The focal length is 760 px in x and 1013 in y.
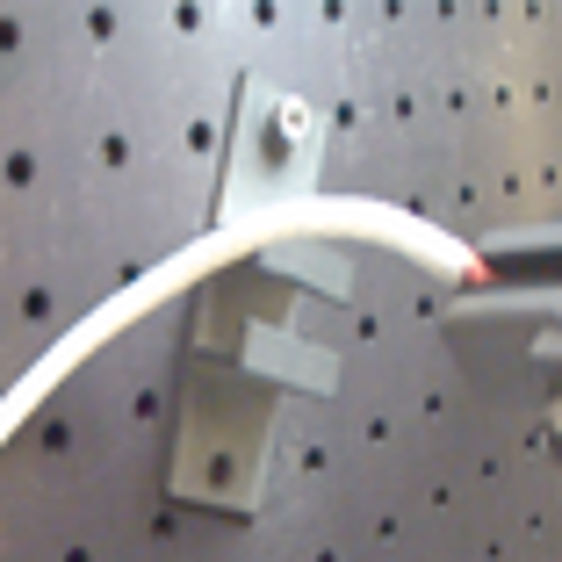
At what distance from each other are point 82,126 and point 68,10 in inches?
0.85

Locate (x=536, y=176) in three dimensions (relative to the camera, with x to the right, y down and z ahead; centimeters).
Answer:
(9.5, -3.0, 27.2)

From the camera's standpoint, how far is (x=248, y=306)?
0.647 ft

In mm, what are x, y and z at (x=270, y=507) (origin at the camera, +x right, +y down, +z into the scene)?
(-3, 48, 208)

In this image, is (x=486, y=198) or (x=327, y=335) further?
(x=486, y=198)

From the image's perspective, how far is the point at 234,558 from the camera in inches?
7.94

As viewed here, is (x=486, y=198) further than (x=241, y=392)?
Yes

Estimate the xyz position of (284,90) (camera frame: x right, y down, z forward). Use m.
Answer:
(0.001, -0.040, 0.210)

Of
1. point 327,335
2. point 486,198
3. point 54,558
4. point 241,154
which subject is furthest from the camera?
point 486,198

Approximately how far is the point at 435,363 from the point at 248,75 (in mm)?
96

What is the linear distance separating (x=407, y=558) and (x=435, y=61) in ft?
0.40

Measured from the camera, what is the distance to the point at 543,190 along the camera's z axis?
0.902 feet

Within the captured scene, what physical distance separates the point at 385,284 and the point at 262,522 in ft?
0.22

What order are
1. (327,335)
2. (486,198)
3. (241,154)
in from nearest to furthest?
(241,154)
(327,335)
(486,198)

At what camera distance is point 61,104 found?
0.574ft

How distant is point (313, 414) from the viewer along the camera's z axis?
216 millimetres

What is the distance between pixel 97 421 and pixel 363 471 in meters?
0.09

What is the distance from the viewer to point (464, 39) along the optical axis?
250 millimetres

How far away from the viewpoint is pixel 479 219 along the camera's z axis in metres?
0.25

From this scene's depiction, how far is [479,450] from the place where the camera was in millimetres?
256

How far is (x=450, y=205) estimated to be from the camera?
247 millimetres

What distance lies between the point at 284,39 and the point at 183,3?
0.03 m

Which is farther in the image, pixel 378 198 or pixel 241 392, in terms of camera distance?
pixel 378 198
